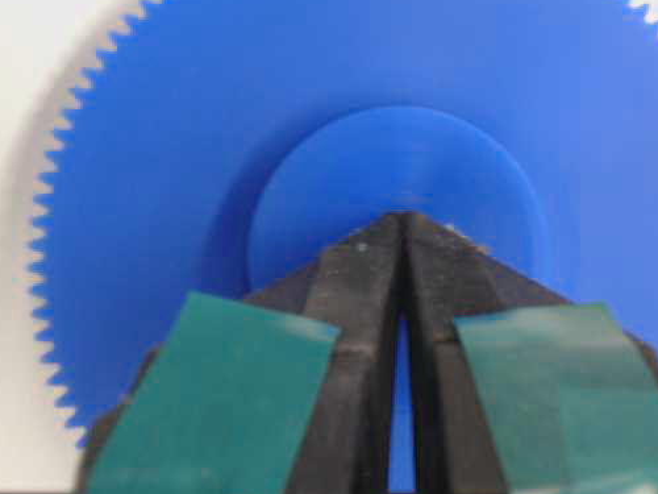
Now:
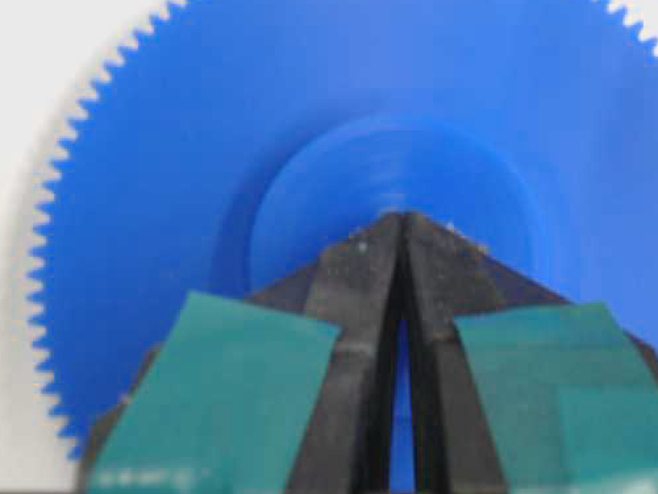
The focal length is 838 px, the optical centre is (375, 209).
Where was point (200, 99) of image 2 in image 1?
out of view
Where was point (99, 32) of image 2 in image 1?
out of view
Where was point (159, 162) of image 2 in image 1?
out of view
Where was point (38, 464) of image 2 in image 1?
out of view
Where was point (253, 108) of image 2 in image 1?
out of view
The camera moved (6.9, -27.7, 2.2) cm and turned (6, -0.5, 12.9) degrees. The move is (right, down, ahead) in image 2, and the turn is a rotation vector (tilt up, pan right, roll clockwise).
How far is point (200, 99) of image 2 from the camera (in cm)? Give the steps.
Same point in image 1: out of view, so can't triangulate
Estimated depth ~ 15.5 cm
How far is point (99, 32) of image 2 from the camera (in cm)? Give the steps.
Same point in image 1: out of view, so can't triangulate
Estimated depth ~ 15.8 cm
